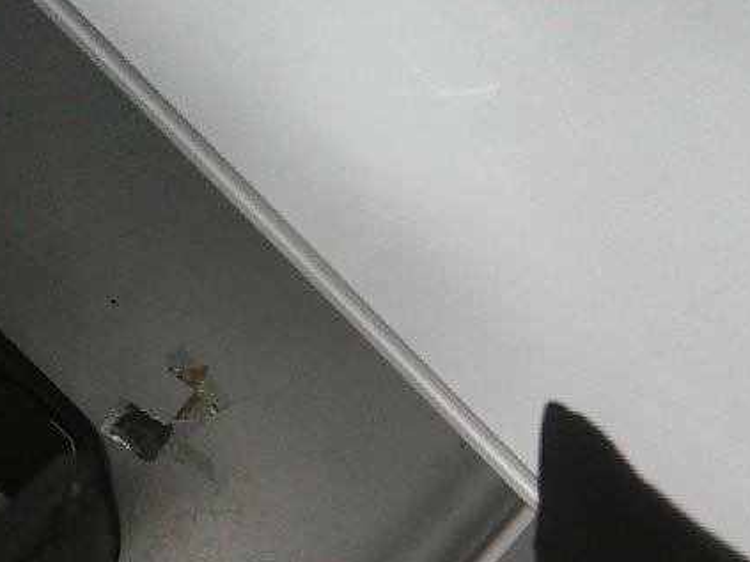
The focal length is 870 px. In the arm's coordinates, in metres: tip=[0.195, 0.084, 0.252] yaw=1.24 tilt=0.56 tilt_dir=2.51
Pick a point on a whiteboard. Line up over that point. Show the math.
Whiteboard: at (548, 82)
Spot straight below the gripper: (186, 437)
Offset right in the picture ~ 0.117 m
Offset up in the picture ~ 0.135 m
Picture right, in the arm's axes = (cos(yaw), sin(yaw)) = (cos(1.24), sin(1.24)) = (0.325, 0.946)
Picture up, in the arm's axes = (-sin(yaw), cos(yaw)) = (-0.946, 0.325)
Move = offset right * picture right + offset up * picture up = 0.117 * (0.325, 0.946) + 0.135 * (-0.946, 0.325) = (-0.090, 0.155) m
Target = tip + move = (0.195, 0.084) + (-0.090, 0.155) = (0.105, 0.239) m
Distance to move = sqrt((-0.090)**2 + 0.155**2) = 0.179 m
Lined up to begin with (within 0.02 m)? 0.179 >= 0.02, so no
